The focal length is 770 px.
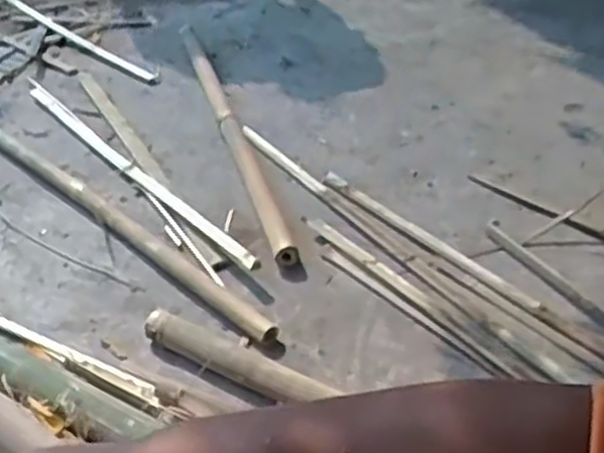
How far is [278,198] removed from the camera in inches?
57.69

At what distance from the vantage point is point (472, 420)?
0.355 meters

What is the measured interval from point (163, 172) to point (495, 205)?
666 mm

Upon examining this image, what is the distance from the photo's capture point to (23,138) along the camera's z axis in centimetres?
168.3

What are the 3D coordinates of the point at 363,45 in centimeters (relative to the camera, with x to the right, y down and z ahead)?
(18.6, -54.8, 235.9)

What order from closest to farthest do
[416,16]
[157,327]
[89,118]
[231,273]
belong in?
[157,327]
[231,273]
[89,118]
[416,16]

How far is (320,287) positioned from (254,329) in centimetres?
15.3

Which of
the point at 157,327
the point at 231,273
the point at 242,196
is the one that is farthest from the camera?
the point at 242,196

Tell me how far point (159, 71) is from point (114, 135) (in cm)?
39.9

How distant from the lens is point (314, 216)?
56.76 inches

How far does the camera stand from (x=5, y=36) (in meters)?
2.224

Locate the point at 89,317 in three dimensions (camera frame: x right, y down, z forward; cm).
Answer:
(-33.9, 14.5, 121.6)

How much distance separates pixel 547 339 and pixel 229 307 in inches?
19.38

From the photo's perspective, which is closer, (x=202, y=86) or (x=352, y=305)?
(x=352, y=305)

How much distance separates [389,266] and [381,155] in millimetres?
414

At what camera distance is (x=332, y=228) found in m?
1.406

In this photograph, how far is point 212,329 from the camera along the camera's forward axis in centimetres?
120.0

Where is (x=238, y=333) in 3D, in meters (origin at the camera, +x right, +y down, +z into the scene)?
(-0.098, 0.165, 1.191)

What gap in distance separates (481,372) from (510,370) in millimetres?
41

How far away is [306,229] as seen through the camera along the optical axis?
4.608 feet

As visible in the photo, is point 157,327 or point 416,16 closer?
point 157,327

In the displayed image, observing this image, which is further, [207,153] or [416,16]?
[416,16]

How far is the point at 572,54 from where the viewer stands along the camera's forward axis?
2472 millimetres
